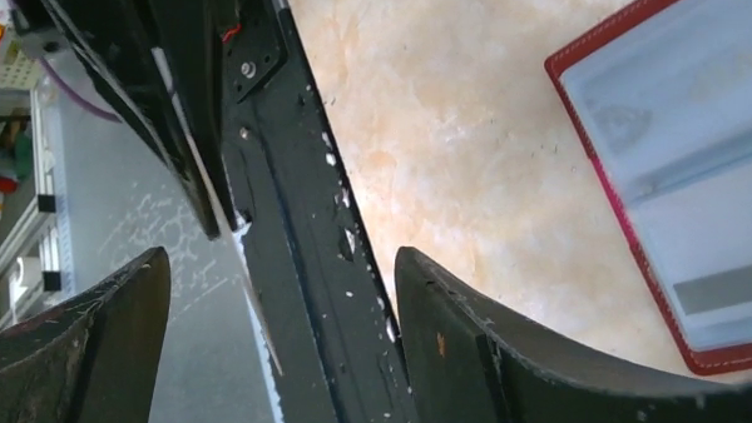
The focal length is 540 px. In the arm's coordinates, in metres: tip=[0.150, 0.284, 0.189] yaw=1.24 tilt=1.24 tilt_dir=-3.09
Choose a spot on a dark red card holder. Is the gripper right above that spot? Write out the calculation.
Dark red card holder: at (701, 148)
Where the gripper would land: (547, 273)
Error right in the picture ≈ 0.072 m
Error up in the picture ≈ 0.048 m
Picture right, in the arm's axes = (cos(yaw), sin(yaw)) = (cos(1.24), sin(1.24)) = (0.325, 0.946)
Picture up, in the arm's axes = (-sin(yaw), cos(yaw)) = (-0.946, 0.325)
Move = error right * picture right + error up * picture up = 0.072 * (0.325, 0.946) + 0.048 * (-0.946, 0.325) = (-0.022, 0.084) m
Goal = tip + move = (0.150, 0.284) + (-0.022, 0.084) = (0.128, 0.368) m
Distance to move = sqrt((-0.022)^2 + 0.084^2) = 0.087 m
Lined up (within 0.02 m)? 0.087 >= 0.02, so no
